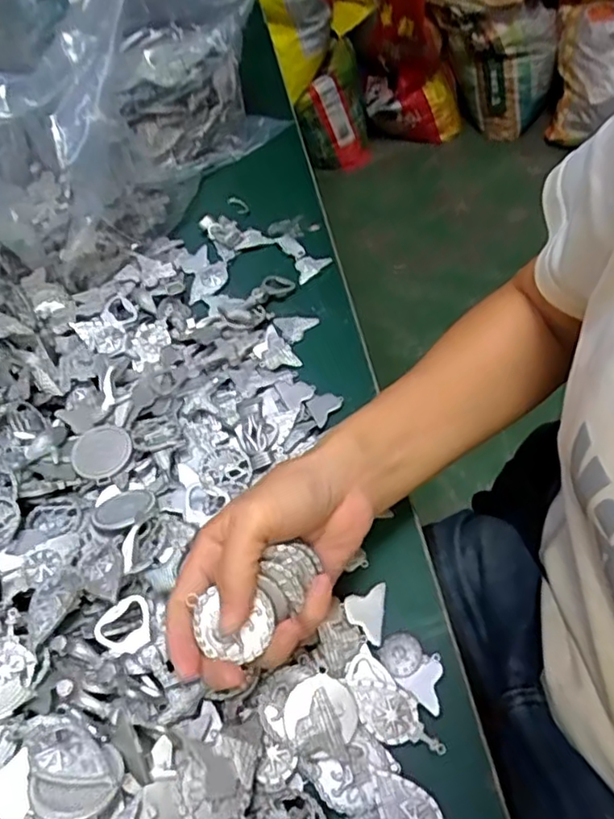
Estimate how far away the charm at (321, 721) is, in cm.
32.8
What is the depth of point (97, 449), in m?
0.427
